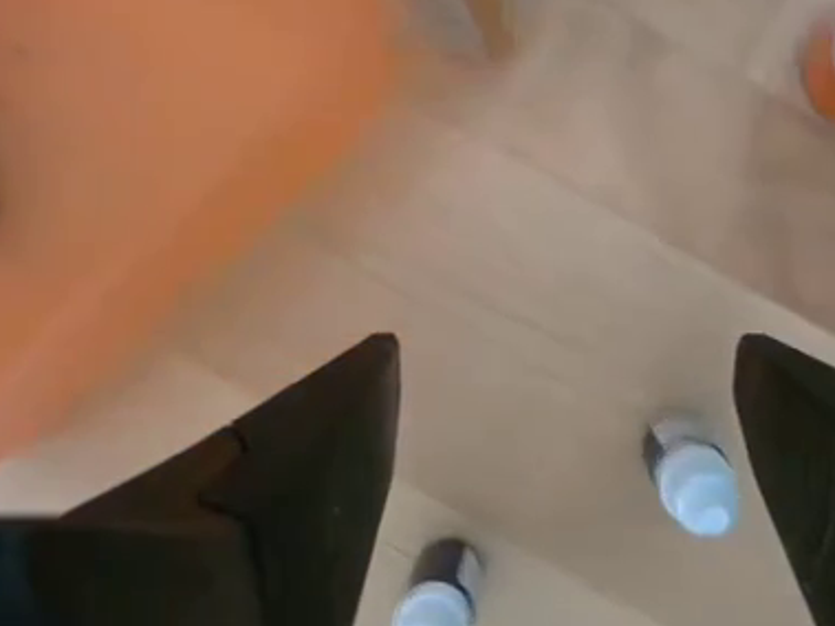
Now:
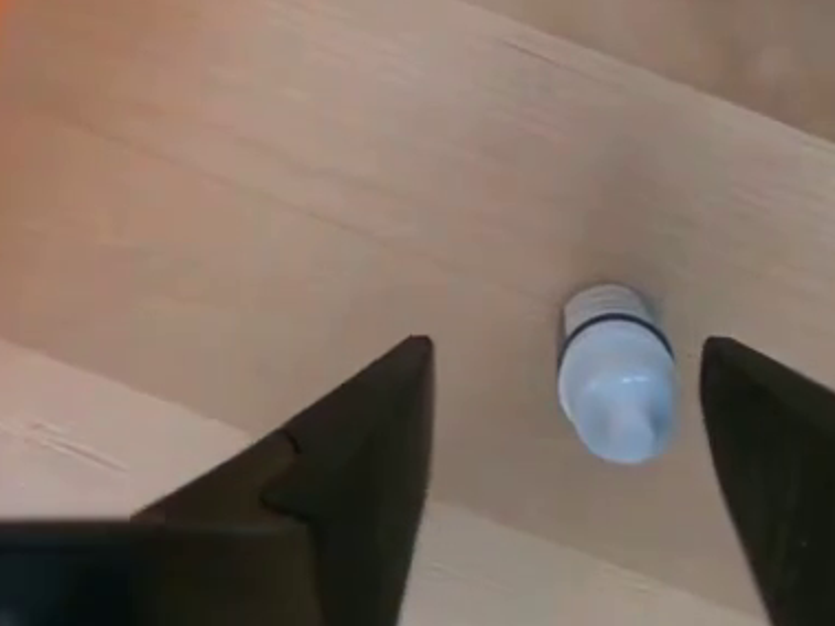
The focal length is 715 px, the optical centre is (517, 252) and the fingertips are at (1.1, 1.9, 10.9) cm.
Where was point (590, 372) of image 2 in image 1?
[684, 478]
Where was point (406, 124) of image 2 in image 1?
[563, 286]
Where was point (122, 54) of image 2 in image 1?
[379, 214]
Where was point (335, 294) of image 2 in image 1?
[495, 397]
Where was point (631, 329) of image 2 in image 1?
[708, 450]
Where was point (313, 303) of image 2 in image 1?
[478, 401]
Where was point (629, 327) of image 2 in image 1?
[707, 448]
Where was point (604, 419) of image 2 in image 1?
[696, 512]
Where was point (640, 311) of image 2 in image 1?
[707, 435]
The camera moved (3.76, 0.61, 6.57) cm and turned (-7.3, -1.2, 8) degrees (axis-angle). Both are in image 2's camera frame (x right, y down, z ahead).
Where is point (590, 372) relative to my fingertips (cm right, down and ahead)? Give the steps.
In image 1: (684, 478)
Lens distortion: small
With the camera's turn undone = (684, 478) rotated by (7.3, 1.2, -8) degrees = (718, 357)
Disparity in x = 718 - 590 = 128 px
Pixels from centre = 718 - 517 = 201 px
Depth = (focal length · move right - pixels from centre · move ahead) / disparity = (715 · 3.76 - 201 · 6.57) / 128 = (2688.4 - 1320.57) / 128 = 1367.83 / 128 = 10.7 cm
Right of the camera = (x - centre x) · depth / focal length = (590 - 517) · 10.7 / 715 = 1.1 cm
Down from the camera = (y - centre y) · depth / focal length = (372 - 252) · 10.7 / 715 = 1.8 cm
Offset = (right, down, depth) - fingertips = (1.1, 1.8, 10.7) - (1.1, 1.9, 10.9) = (0.0, -0.1, -0.2) cm
Between the fingers? yes
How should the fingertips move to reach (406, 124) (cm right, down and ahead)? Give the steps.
In image 1: (563, 286)
Lens distortion: small
With the camera's turn undone = (563, 286) rotated by (7.3, 1.2, -8) degrees = (576, 187)
Disparity in x = 576 - 406 = 170 px
Pixels from centre = 576 - 517 = 59 px
Depth = (focal length · move right - pixels from centre · move ahead) / disparity = (715 · 3.76 - 59 · 6.57) / 170 = (2688.4 - 387.63) / 170 = 2300.77 / 170 = 13.5 cm
Right of the camera = (x - centre x) · depth / focal length = (406 - 517) · 13.5 / 715 = -2.1 cm
Down from the camera = (y - centre y) · depth / focal length = (124 - 252) · 13.5 / 715 = -2.4 cm
Offset = (right, down, depth) - fingertips = (-2.1, -2.4, 13.5) - (1.1, 1.9, 10.9) = (-3.2, -4.3, 2.6) cm
Between the fingers? no
